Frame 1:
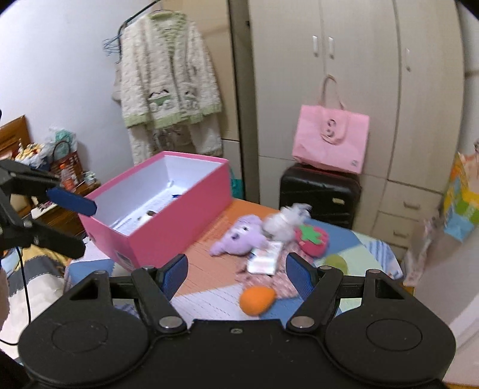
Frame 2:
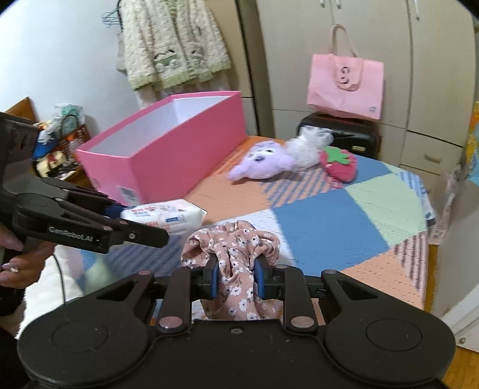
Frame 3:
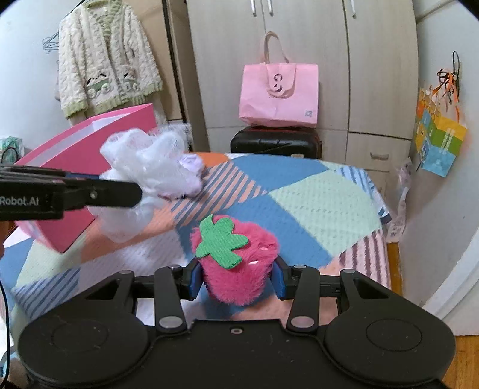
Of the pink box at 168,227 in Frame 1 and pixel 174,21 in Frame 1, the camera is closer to the pink box at 168,227 in Frame 1.
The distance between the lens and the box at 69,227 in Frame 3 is 22.9 cm.
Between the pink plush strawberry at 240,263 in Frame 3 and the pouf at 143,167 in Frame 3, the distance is 9.1 cm.
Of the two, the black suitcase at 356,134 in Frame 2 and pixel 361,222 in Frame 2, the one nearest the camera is pixel 361,222 in Frame 2.
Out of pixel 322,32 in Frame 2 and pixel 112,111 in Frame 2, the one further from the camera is pixel 112,111 in Frame 2.
